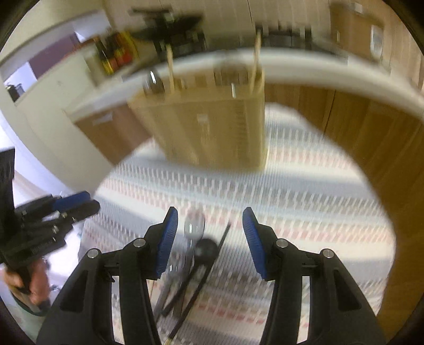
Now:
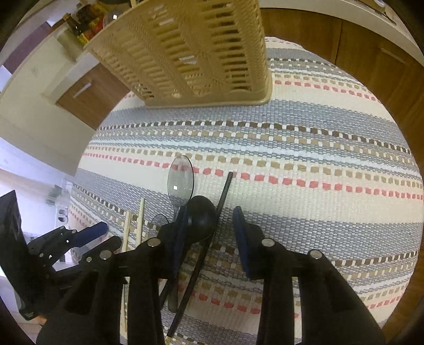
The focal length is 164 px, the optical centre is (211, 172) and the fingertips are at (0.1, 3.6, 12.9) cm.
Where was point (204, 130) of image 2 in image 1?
[214, 187]
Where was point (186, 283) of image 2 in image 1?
[191, 296]
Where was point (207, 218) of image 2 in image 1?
[212, 250]
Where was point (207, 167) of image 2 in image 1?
[214, 216]
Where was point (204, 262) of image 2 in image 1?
[206, 281]
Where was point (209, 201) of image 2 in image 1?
[213, 241]
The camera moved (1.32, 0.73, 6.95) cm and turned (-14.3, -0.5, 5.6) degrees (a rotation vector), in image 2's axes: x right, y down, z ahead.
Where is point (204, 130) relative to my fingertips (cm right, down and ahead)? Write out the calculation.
In image 1: (214, 187)
Lens distortion: too large to triangulate
Depth by eye ≈ 18.1 cm
Right of the camera = (x − centre x) × depth / focal length = (204 − 211) × 18.1 / 164 = -0.8 cm
Down from the camera = (y − centre y) × depth / focal length = (130 − 172) × 18.1 / 164 = -4.6 cm
Offset = (right, down, depth) − fingertips = (-0.8, -4.6, 18.1) − (0.1, 3.6, 12.9) = (-0.9, -8.2, 5.2) cm
Between the fingers? no
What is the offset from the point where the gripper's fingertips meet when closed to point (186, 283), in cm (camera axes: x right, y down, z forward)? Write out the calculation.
In image 1: (191, 296)
Lens distortion: too large to triangulate
Depth by eye ≈ 13.4 cm
Right of the camera ≈ -2.4 cm
Down from the camera ≈ 11.0 cm
Offset = (right, down, depth) − fingertips = (-2.4, 11.0, 13.4) − (0.1, 3.6, 12.9) = (-2.5, 7.4, 0.5) cm
Between the fingers? no
